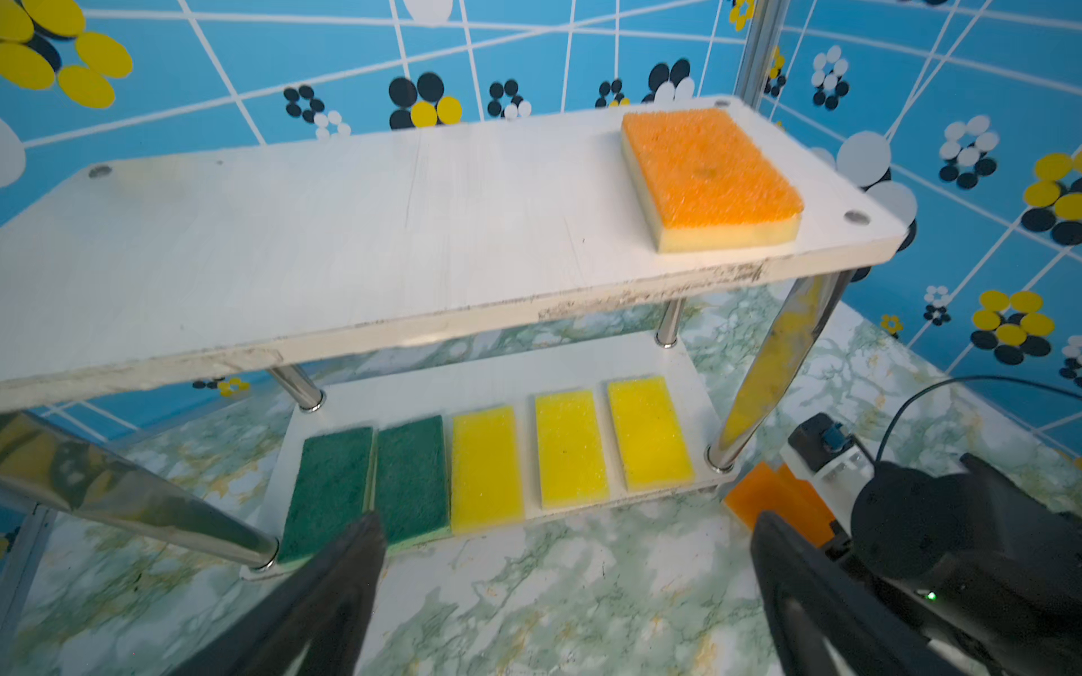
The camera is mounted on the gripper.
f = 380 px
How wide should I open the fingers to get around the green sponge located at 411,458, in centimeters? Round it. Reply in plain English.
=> The true width of the green sponge located at 411,458 is 7 cm.
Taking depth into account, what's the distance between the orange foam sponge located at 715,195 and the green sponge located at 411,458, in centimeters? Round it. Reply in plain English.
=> The 3D distance between the orange foam sponge located at 715,195 and the green sponge located at 411,458 comes to 37 cm.
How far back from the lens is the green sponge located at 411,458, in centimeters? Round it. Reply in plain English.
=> Looking through the camera, the green sponge located at 411,458 is about 40 cm away.
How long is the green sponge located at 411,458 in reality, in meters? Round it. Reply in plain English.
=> Lengthwise, the green sponge located at 411,458 comes in at around 0.11 m.
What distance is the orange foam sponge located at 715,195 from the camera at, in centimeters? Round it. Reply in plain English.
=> In this image, the depth of the orange foam sponge located at 715,195 is roughly 19 cm.
